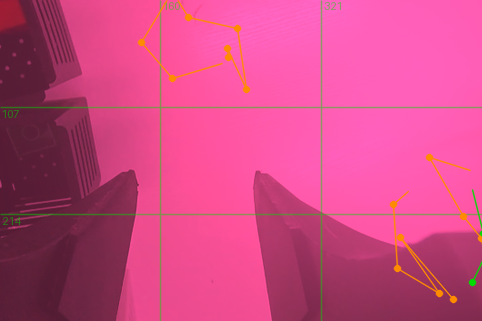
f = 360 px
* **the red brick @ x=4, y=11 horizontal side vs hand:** Left.
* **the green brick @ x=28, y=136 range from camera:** 27.8 centimeters.
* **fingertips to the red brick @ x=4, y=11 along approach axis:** 14.0 centimeters.
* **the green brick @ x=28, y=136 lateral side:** Left.
